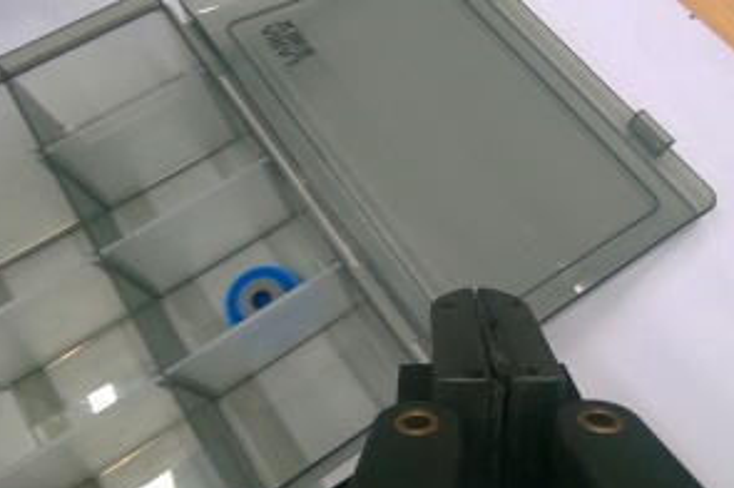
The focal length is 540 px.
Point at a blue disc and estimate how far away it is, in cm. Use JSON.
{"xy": [264, 282], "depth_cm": 20.3}
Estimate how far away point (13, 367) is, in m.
0.192
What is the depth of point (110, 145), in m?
0.200
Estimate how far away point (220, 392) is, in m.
0.194
